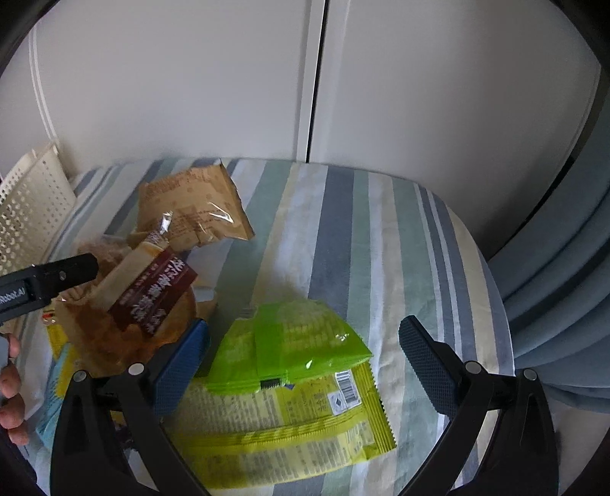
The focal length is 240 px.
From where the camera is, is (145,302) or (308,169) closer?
(145,302)

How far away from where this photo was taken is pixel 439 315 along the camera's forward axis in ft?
0.58

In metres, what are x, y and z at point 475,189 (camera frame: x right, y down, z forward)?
(0.258, -0.092, 0.276)

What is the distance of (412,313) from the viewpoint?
17.6 centimetres

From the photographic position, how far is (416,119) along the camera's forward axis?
210mm

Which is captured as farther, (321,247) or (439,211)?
(439,211)

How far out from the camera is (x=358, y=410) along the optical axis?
0.11m

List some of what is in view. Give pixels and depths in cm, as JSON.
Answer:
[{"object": "bright green packet", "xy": [290, 343], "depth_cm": 10.0}, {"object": "dark red label", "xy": [153, 294], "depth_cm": 10.5}, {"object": "larger yellow-green packet", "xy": [282, 424], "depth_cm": 8.9}]

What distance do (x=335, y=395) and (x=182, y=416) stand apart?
80 mm

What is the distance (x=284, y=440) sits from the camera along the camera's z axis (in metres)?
0.08

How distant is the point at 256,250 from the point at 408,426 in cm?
18.9

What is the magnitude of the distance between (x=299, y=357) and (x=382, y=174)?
0.26 metres

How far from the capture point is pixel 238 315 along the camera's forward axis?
0.539 ft

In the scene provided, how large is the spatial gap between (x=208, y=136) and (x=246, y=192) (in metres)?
0.10

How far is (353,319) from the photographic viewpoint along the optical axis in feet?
0.56

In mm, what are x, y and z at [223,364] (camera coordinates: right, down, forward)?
(-37, 52, 94)

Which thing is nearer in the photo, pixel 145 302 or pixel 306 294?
pixel 145 302

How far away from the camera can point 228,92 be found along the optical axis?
199mm
